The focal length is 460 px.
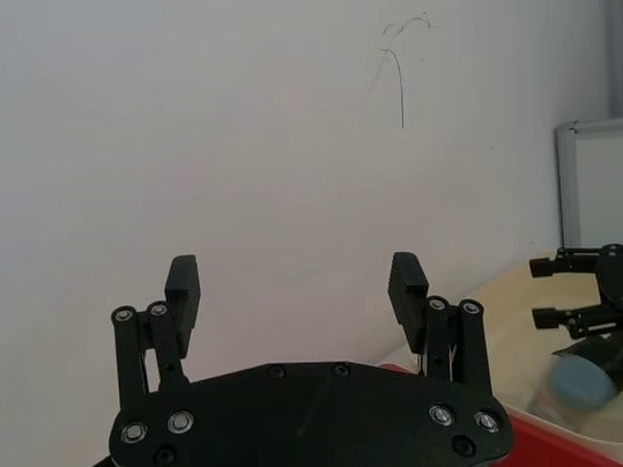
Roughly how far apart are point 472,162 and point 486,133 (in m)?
0.060

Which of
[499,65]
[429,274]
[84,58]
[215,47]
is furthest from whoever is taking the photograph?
[499,65]

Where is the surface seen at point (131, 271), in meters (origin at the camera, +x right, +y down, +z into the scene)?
(-0.176, 0.037, 0.438)

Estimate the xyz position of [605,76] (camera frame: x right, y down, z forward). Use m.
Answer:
(0.638, -0.341, 1.007)

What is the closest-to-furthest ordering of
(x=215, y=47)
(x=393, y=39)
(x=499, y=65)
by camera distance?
1. (x=215, y=47)
2. (x=393, y=39)
3. (x=499, y=65)

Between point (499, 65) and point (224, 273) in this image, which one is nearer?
point (224, 273)

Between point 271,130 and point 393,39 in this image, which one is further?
point 393,39

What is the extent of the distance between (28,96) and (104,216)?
120mm

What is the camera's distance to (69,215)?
1.309 ft

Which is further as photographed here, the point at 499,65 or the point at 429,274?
the point at 499,65

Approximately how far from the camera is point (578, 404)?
47.6 cm

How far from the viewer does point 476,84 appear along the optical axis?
29.21 inches

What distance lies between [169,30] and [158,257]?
224 millimetres

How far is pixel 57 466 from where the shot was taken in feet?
1.361

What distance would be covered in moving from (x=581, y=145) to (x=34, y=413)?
3.136 ft

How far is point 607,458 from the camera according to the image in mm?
347

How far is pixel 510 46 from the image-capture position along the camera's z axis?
78.6 cm

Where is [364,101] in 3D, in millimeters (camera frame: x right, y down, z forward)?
(70, -175, 602)

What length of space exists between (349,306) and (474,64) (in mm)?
440

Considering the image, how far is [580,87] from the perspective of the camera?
0.948 meters

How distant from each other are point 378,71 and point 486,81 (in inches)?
9.71

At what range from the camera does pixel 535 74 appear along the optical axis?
841 mm

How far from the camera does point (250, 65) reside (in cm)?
49.4
